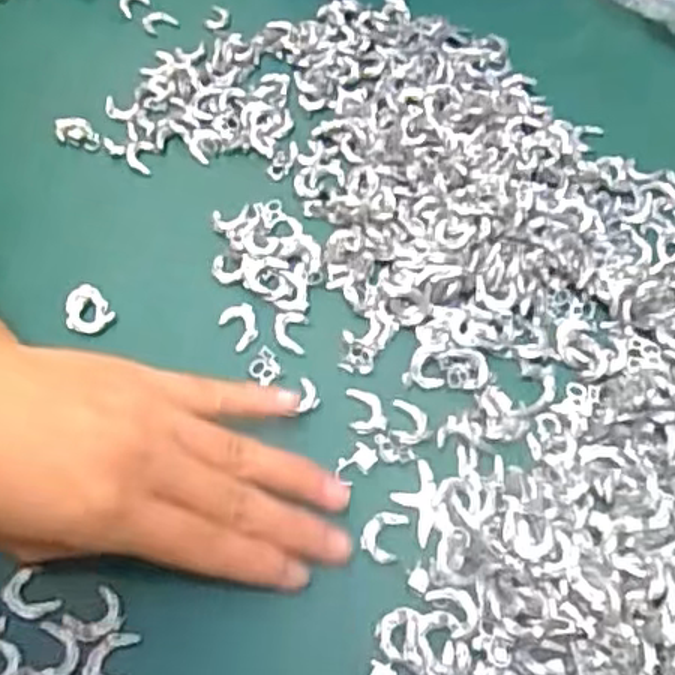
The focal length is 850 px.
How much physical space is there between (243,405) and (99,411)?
0.182 ft

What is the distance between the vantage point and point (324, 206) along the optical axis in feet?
1.311

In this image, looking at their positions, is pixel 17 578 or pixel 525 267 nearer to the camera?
pixel 17 578

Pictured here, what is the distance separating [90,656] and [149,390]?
87 mm

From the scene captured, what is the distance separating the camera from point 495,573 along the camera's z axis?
325 mm

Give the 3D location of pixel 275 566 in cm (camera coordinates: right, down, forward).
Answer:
(-2.2, 7.5, 31.6)

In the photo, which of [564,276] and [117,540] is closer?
[117,540]

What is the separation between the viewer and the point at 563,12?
0.474 metres

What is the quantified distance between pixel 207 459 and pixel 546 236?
0.181 m

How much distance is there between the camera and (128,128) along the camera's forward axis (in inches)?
16.27

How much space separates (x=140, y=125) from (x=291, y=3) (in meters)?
0.121

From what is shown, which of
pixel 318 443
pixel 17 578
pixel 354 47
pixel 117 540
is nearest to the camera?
pixel 117 540

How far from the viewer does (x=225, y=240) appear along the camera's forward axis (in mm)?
387

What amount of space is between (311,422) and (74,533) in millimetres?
105

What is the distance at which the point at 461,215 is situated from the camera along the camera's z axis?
386mm

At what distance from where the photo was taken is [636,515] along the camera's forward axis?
1.085 feet

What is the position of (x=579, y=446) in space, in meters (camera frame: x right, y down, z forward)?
(0.094, 0.039, 0.352)

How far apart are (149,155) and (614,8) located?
0.276m

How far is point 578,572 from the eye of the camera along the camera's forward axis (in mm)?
322

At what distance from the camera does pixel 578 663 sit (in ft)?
1.026

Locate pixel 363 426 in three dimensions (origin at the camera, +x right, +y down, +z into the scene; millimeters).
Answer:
(10, 32, 353)

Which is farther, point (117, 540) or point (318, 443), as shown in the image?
point (318, 443)

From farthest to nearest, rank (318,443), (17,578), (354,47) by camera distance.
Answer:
(354,47), (318,443), (17,578)
